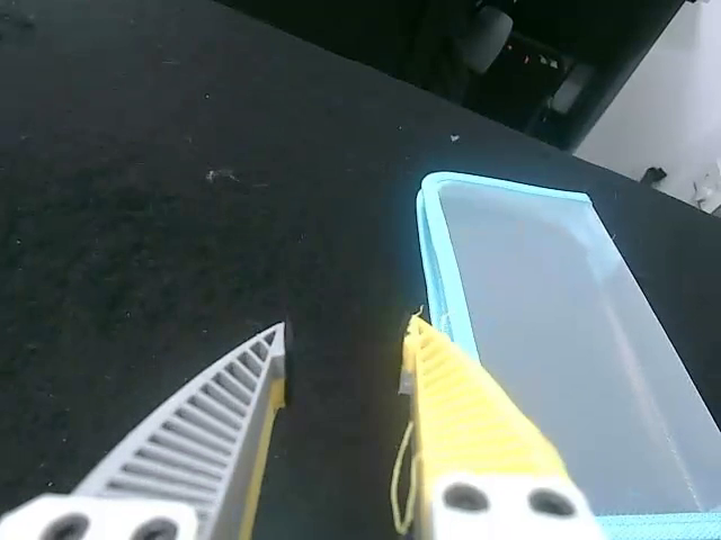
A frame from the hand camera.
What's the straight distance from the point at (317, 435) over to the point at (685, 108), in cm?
Approximately 150.7 centimetres.
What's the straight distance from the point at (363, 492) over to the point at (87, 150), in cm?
Approximately 24.2 centimetres.
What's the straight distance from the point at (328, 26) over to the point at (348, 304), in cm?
Approximately 69.7 centimetres.
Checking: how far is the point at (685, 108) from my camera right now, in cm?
That's 133.4 centimetres.
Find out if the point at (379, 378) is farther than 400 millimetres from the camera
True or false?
false
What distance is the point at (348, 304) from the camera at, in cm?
27.2 centimetres.
